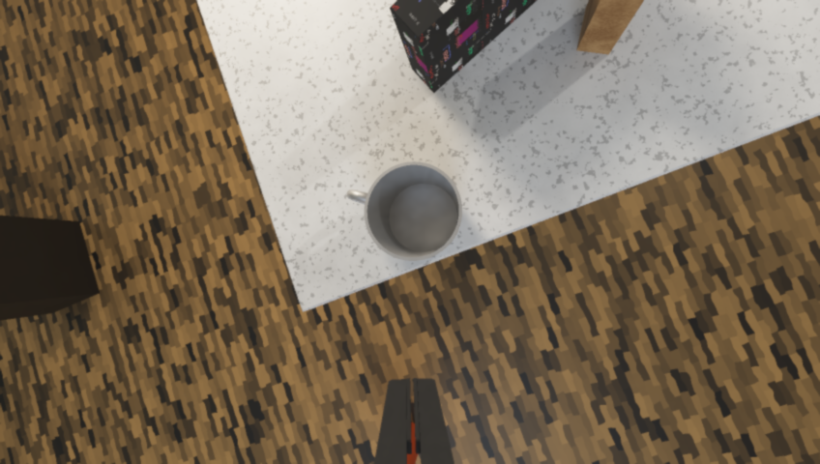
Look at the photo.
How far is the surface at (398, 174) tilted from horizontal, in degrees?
86
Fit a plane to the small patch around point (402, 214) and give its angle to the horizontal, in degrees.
0
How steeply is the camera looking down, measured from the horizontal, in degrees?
80
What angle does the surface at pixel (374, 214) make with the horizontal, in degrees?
86
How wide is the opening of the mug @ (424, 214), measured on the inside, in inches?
3.2
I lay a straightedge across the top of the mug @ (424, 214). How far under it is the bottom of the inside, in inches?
2.6
